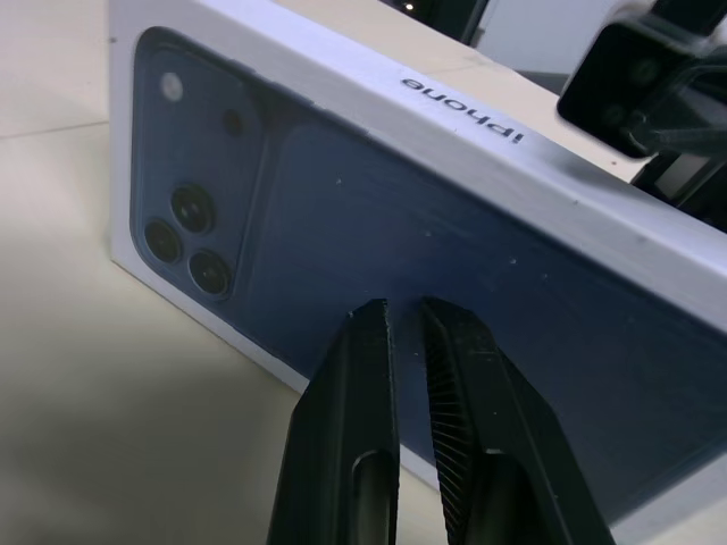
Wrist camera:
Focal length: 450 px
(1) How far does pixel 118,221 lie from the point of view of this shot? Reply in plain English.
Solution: The depth is 14 centimetres.
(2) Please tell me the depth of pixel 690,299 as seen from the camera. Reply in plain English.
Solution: It's roughly 8 centimetres from the lens.
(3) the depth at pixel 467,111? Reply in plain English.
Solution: Around 9 centimetres.
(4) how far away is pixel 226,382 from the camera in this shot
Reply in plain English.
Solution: Looks like 14 centimetres.
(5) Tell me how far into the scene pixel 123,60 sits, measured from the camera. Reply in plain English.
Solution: Estimated at 11 centimetres.
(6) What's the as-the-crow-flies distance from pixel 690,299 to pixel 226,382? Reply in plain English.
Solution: Approximately 12 centimetres.
